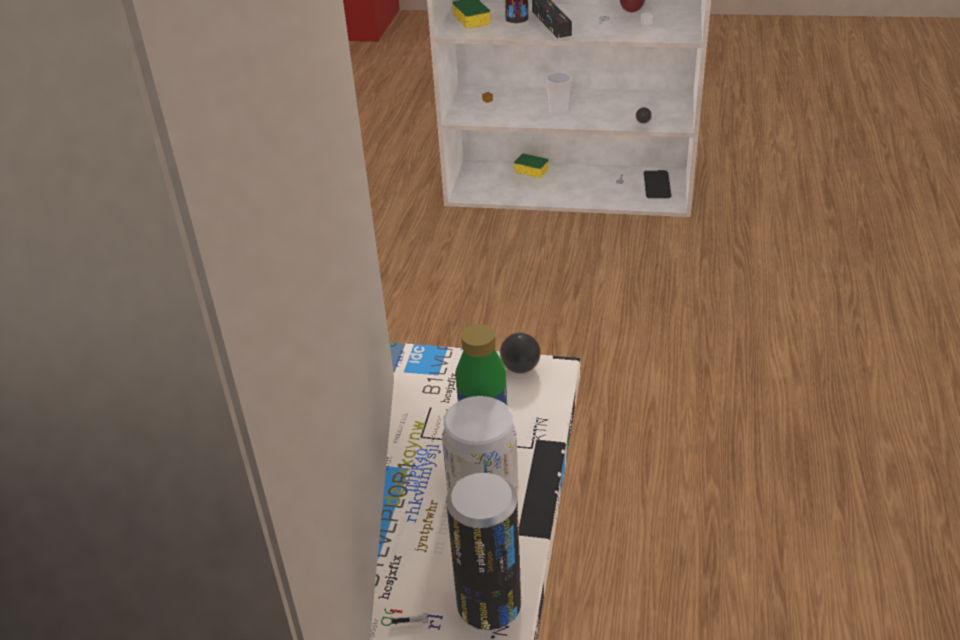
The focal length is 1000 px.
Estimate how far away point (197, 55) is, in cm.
40.2
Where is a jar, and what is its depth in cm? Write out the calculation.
Location: (479, 440)
Opposite edges: (443, 446), (516, 444)
Apparent span = sqrt((516 - 443)^2 + (446 - 444)^2) = 73 px
Actual span ≈ 6.3 cm
Distance = focal length * actual span / apparent span = 1000 * 6.3 / 73 = 86.3 cm
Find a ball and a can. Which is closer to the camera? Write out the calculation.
Ball: pixel (520, 352), depth ≈ 101.8 cm
Can: pixel (485, 550), depth ≈ 73.6 cm
Compare the depths: 73.6 < 101.8
Answer: can
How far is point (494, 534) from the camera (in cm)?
72.7
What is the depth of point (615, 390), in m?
2.234
